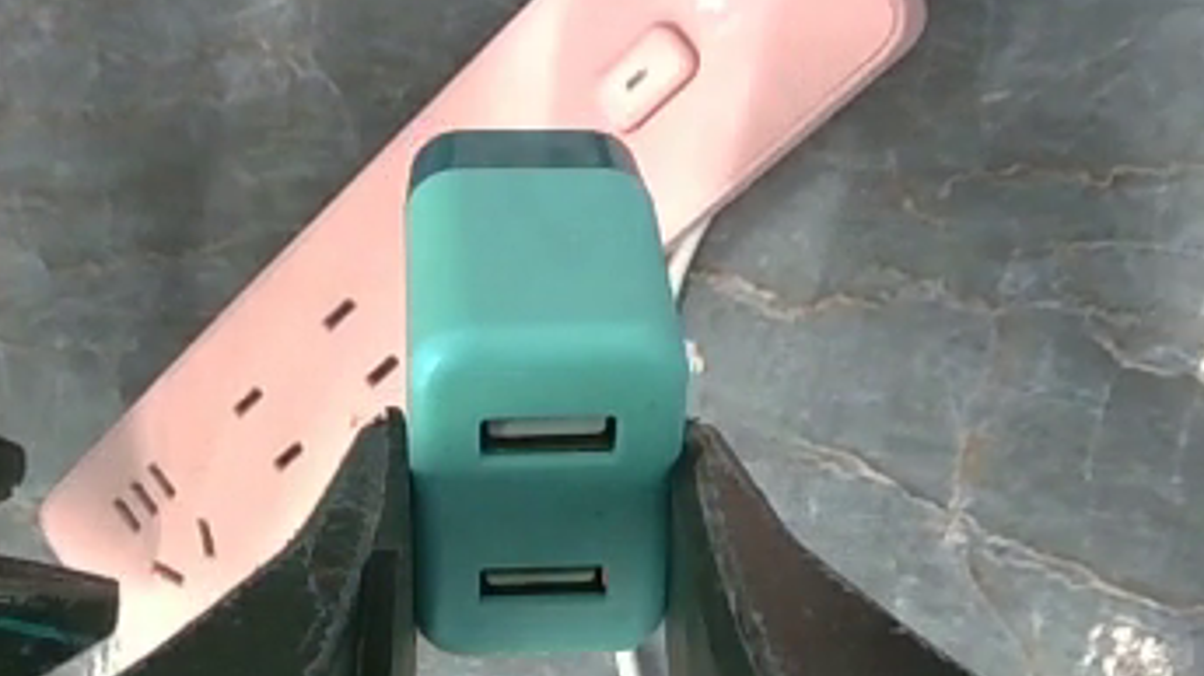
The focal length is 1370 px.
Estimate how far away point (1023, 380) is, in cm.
23.1
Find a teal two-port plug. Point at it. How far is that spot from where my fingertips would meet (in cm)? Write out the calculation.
Where the fingertips would meet: pixel (557, 454), depth ≈ 14.9 cm
Teal two-port plug: pixel (547, 327), depth ≈ 12.5 cm
Ahead = object depth - fingertip depth = 12.5 - 14.9 = -2.4 cm
Right of the fingertips ≈ -0.1 cm
Down from the fingertips ≈ -1.5 cm
Straight-line distance = sqrt(ahead^2 + right^2 + down^2) = sqrt((-2.4)^2 + (-0.1)^2 + (-1.5)^2) = 2.8 cm
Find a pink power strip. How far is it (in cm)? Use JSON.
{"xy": [726, 15], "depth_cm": 19.6}
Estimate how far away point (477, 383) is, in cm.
12.4
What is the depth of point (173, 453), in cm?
26.4
